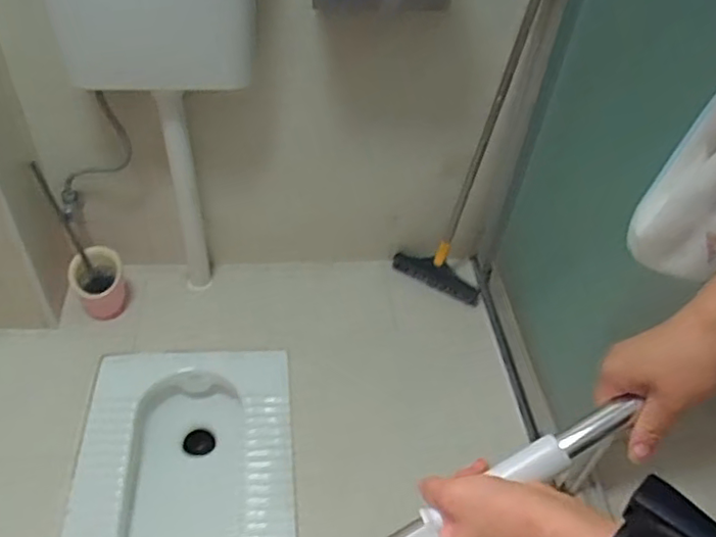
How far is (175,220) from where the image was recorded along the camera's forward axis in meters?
1.42

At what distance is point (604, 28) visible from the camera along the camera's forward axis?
49.19 inches

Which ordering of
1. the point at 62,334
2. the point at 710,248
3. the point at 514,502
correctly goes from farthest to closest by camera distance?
the point at 62,334, the point at 710,248, the point at 514,502

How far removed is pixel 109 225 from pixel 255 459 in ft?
2.11

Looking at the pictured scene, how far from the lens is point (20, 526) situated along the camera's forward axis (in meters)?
1.06

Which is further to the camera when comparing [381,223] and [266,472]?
[381,223]

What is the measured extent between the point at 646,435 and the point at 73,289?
1.25 meters

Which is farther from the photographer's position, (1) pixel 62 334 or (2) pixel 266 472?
(1) pixel 62 334

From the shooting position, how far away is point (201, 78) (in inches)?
45.25

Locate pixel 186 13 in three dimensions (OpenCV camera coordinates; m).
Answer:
(-0.305, -0.448, 1.050)

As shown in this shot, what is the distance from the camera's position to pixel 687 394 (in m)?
0.43

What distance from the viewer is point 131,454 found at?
1198 mm

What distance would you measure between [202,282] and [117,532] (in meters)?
0.62

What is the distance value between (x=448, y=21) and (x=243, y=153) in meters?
0.49

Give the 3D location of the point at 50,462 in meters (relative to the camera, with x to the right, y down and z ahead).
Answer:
(-0.609, 0.384, 1.154)

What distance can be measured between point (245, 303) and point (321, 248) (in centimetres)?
24.1

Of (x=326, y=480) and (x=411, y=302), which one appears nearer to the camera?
(x=326, y=480)

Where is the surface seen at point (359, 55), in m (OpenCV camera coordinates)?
(-0.003, -0.432, 1.246)

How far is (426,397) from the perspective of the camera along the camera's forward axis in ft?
4.49

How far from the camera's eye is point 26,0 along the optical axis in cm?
106.8

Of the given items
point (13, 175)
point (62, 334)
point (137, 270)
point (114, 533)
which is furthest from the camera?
point (137, 270)

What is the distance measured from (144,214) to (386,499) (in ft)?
2.69

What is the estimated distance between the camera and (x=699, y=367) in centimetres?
42.5
